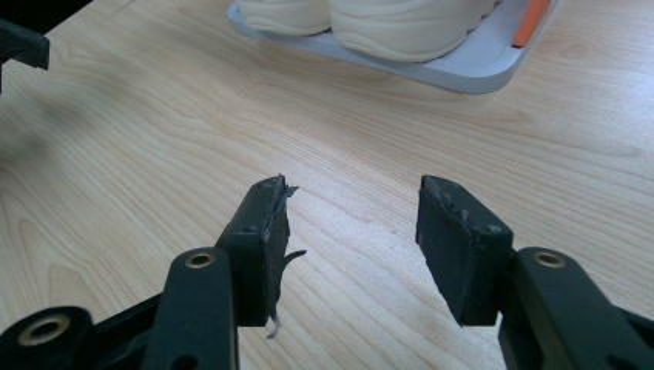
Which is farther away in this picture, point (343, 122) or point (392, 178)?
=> Point (343, 122)
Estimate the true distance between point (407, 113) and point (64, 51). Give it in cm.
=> 38 cm
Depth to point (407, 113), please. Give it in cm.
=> 20 cm
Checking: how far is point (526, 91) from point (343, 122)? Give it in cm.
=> 10 cm
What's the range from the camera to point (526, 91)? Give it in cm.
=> 19 cm
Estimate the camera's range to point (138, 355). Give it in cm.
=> 6 cm
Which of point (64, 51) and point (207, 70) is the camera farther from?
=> Point (64, 51)
